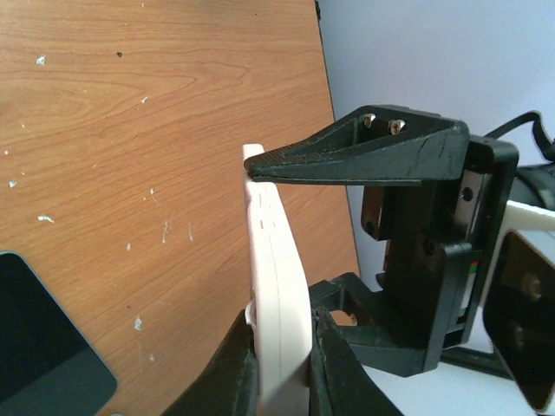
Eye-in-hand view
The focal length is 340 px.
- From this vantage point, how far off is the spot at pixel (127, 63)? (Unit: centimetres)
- 29.5 cm
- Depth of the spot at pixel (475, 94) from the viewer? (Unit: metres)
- 0.515 m
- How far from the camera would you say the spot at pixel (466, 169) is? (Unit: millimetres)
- 137 mm
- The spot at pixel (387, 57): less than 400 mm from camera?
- no
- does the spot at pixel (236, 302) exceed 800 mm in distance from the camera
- no
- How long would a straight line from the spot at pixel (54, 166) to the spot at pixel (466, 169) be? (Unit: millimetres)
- 269 mm
